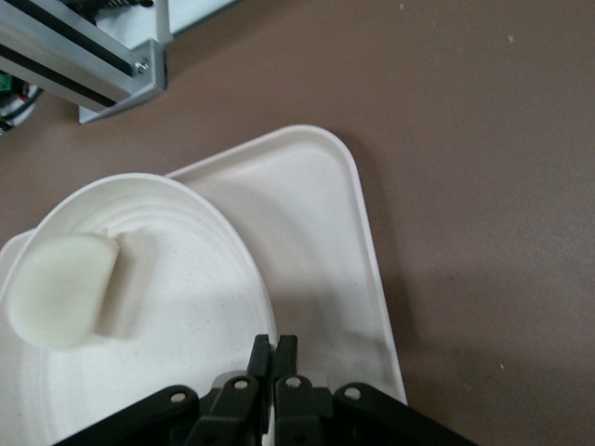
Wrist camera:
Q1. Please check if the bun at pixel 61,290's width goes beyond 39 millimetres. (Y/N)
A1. Y.

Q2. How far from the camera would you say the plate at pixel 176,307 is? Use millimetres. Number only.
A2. 200

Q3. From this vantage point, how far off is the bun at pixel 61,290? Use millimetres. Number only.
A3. 196

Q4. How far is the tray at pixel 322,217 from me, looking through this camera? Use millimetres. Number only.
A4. 179

